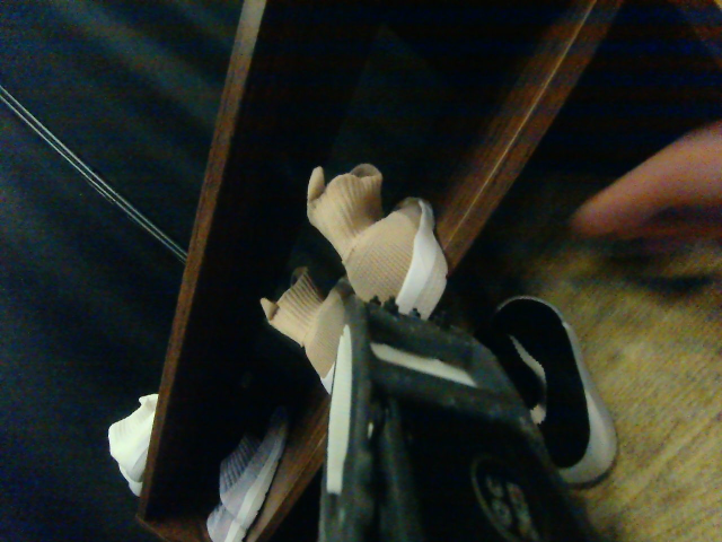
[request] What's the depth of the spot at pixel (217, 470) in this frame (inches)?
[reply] 14.3 inches.
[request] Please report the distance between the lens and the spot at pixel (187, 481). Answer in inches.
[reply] 14.5 inches.
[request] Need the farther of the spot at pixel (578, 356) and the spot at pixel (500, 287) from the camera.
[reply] The spot at pixel (500, 287).
